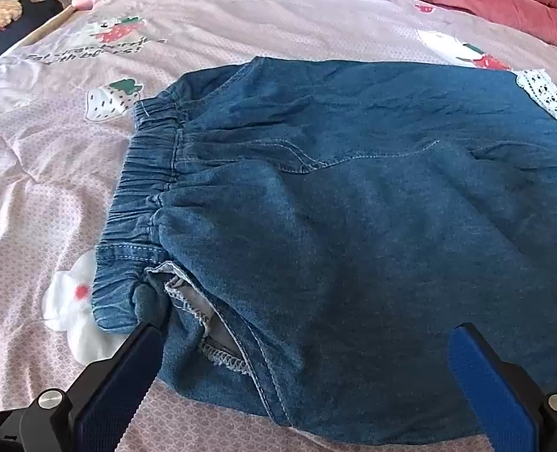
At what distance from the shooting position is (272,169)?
210 millimetres

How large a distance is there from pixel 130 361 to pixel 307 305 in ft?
0.28

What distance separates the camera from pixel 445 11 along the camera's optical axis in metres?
0.57

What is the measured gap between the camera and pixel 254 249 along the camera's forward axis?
0.17 m

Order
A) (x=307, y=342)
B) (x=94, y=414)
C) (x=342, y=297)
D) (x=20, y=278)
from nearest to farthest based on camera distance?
1. (x=94, y=414)
2. (x=307, y=342)
3. (x=342, y=297)
4. (x=20, y=278)

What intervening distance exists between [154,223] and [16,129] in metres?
0.27

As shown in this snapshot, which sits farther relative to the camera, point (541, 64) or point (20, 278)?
point (541, 64)

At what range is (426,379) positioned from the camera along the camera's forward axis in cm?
14.4

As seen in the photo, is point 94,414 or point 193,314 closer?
point 94,414

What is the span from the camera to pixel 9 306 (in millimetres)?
174

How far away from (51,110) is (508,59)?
2.146 feet

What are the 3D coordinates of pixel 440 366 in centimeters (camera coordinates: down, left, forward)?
(6.8, -7.8, 14.8)

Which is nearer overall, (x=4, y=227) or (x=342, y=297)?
(x=342, y=297)

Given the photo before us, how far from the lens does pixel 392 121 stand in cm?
29.2

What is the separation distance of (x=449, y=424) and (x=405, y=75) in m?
0.35

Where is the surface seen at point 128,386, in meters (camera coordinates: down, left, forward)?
(0.043, 0.041, 0.082)

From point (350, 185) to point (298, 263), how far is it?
0.250 ft

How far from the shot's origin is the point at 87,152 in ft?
0.88

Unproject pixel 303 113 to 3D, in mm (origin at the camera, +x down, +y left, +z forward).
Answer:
(-97, -20, 290)

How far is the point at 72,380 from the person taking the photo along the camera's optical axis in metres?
0.15

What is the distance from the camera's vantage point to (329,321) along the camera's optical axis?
0.495 feet

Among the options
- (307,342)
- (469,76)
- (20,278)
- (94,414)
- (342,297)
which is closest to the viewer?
(94,414)

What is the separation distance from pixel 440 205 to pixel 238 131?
153 millimetres
